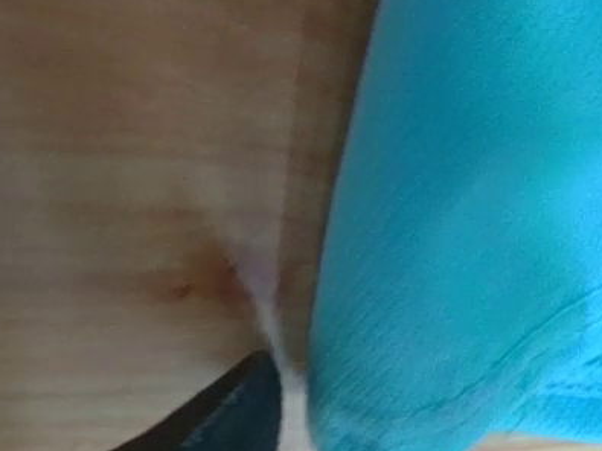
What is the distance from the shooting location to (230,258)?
14.2cm

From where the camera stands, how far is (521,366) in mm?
142

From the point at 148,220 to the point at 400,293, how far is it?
3.5cm

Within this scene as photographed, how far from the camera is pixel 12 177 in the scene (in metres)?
0.129

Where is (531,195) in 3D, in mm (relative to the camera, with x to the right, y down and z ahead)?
(30, -4, 127)

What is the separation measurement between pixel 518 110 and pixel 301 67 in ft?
0.093

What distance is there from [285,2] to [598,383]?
0.080m

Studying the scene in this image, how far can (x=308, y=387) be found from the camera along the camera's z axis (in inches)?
5.90

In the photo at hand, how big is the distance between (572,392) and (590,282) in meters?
0.024

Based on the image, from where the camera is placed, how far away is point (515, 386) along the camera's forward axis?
0.144 meters

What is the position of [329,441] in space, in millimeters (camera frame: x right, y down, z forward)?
(5, 32, 148)

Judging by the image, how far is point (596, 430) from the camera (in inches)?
6.50

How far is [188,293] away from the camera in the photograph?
0.472 ft

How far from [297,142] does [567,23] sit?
0.039m

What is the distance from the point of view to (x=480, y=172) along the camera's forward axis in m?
0.124

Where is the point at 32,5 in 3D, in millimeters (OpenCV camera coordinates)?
(-30, -25, 118)

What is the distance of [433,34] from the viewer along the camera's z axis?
116 millimetres

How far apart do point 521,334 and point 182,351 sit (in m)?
0.050
